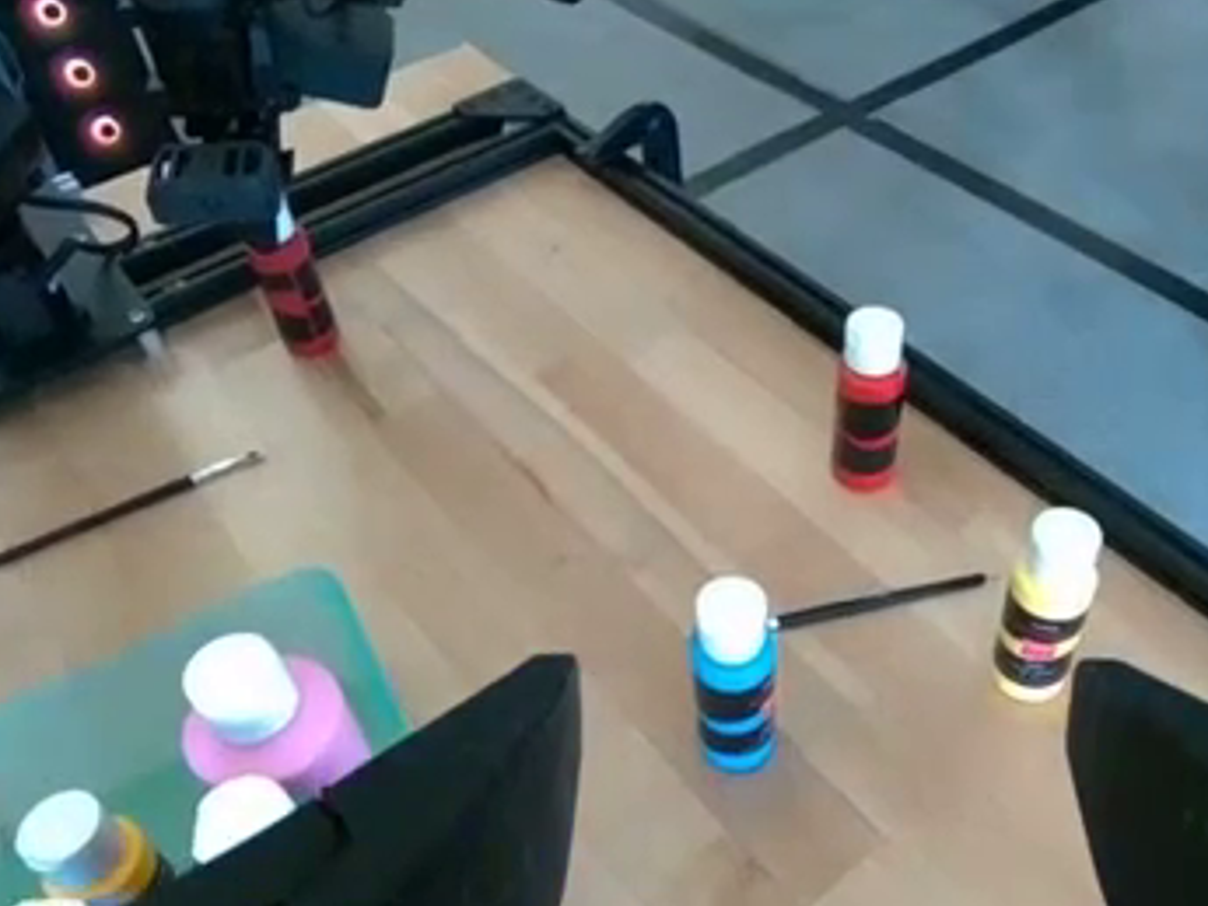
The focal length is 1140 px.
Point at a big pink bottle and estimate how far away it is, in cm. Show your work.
Location: (271, 725)
Edge pixels: (190, 715), (351, 715)
Span in pixels = 351 - 190 = 161 px
Real span ~ 4.7 cm
Distance = focal length * real span / span in pixels = 1140 * 4.7 / 161 = 33.3 cm
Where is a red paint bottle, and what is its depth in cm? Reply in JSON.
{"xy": [281, 260], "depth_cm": 63.4}
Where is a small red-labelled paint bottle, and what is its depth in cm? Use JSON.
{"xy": [870, 379], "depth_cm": 54.3}
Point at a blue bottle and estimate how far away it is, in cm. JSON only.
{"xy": [730, 645], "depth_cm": 42.3}
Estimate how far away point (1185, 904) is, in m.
0.086
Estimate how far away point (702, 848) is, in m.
0.470
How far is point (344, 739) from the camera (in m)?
0.361
